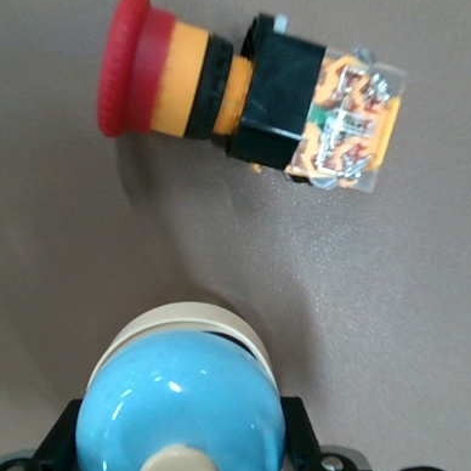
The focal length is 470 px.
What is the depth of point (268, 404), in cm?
12.3
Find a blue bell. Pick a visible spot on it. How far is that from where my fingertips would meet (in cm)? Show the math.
Where the fingertips would meet: pixel (185, 418), depth ≈ 16.4 cm
Blue bell: pixel (180, 425), depth ≈ 11.4 cm
Forward = object depth - fingertip depth = 11.4 - 16.4 = -5.0 cm
Right of the fingertips ≈ 0.2 cm
Down from the fingertips ≈ -1.6 cm
Distance = √(forward² + right² + down²) = √((-5.0)² + 0.2² + (-1.6)²) = 5.3 cm
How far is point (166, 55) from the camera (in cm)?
11.3
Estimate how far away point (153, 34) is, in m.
0.11
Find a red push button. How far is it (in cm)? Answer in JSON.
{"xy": [244, 92], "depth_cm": 12.0}
